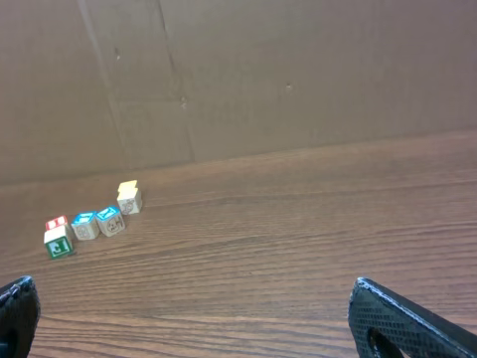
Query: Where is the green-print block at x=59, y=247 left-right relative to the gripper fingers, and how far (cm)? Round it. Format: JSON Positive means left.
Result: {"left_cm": 19}
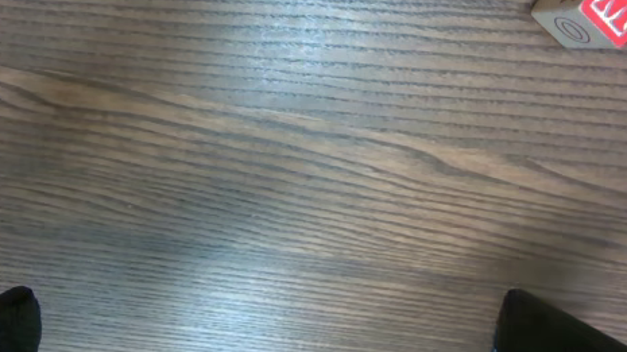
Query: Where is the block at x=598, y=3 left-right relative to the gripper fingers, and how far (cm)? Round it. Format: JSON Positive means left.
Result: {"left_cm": -15}
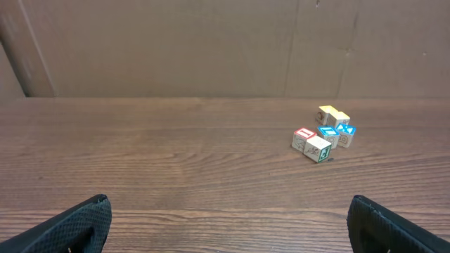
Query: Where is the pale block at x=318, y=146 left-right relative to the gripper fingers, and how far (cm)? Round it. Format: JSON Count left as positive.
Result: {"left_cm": -15}
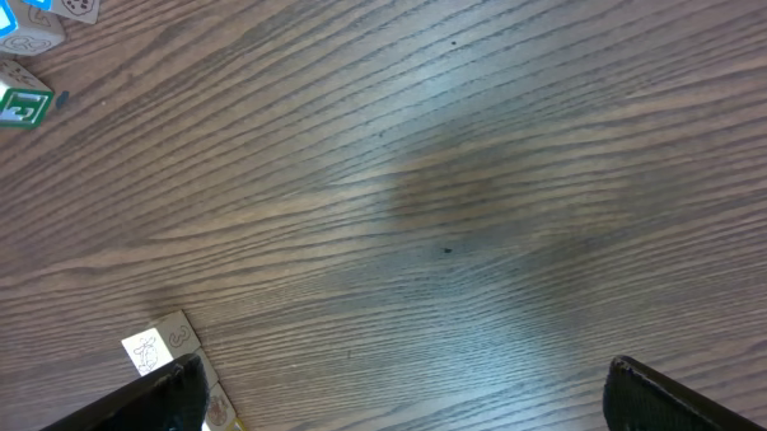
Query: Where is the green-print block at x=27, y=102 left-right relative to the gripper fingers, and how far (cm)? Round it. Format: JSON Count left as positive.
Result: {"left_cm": 24}
